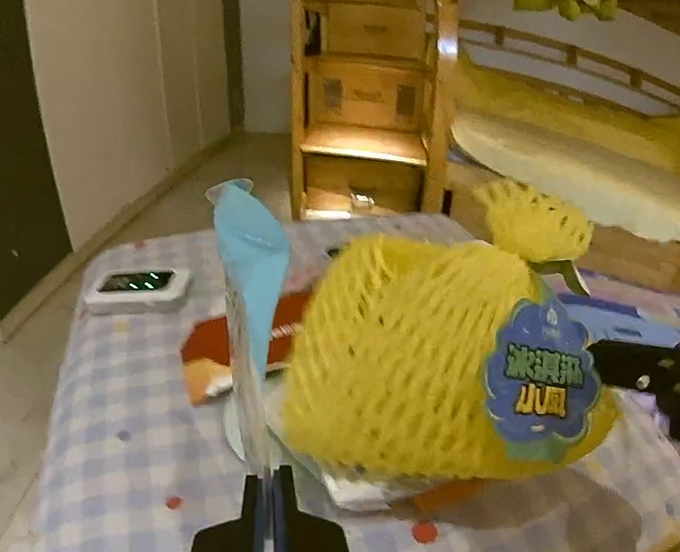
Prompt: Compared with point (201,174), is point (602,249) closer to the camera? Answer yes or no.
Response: Yes

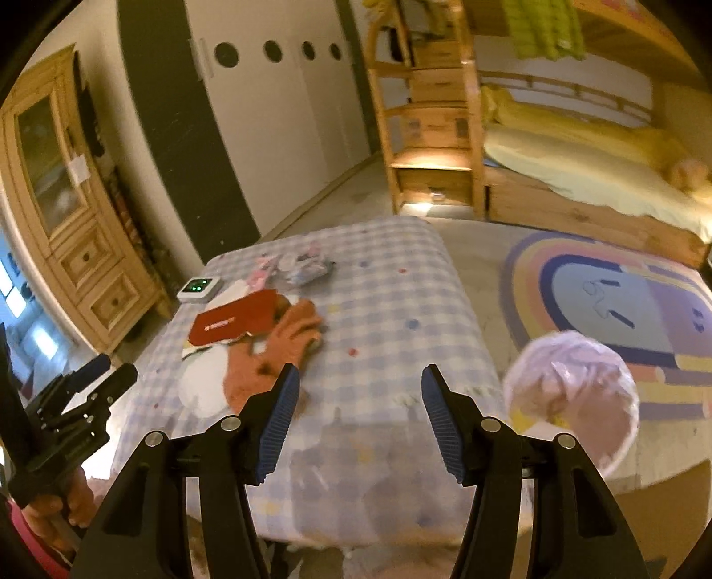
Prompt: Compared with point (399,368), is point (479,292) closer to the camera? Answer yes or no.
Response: No

